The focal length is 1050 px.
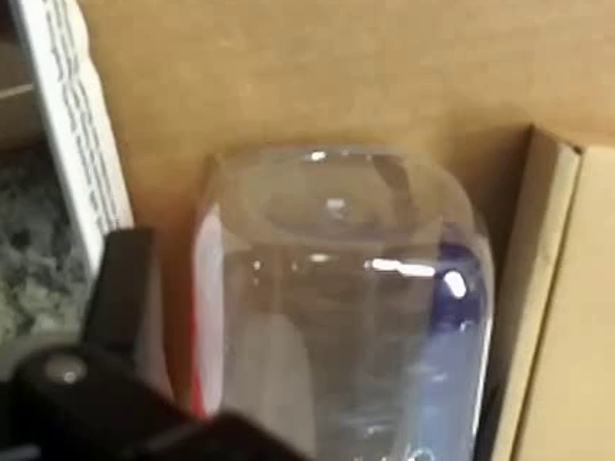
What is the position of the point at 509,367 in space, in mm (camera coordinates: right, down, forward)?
(47, 32, 250)

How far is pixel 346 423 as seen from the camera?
0.23 metres

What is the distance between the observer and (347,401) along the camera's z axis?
232 millimetres

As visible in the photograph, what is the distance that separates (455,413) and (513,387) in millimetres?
21

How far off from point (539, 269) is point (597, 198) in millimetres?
21

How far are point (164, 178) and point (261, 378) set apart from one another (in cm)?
5.5

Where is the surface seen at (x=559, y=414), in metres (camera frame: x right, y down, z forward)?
(0.059, 0.043, 0.256)

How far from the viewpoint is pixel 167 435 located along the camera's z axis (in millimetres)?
98

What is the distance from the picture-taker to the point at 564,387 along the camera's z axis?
0.25 metres

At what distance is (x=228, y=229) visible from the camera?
224 millimetres

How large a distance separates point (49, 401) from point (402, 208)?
13.4 centimetres

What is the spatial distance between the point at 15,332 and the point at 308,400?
87 mm

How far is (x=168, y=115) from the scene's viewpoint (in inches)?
9.60

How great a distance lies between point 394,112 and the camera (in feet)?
0.82

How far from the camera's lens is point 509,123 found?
255mm

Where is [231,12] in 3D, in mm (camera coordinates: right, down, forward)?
(-17, -50, 235)

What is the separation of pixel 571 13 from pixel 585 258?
57mm

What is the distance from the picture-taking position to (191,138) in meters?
0.25
